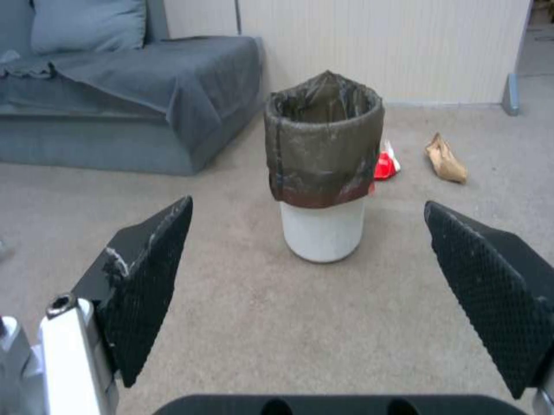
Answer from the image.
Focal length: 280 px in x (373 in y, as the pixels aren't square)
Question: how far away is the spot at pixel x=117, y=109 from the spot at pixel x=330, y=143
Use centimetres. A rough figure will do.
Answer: 81

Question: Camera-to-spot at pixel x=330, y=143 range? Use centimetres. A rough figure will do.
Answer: 51

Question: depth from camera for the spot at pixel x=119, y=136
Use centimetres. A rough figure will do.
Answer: 106

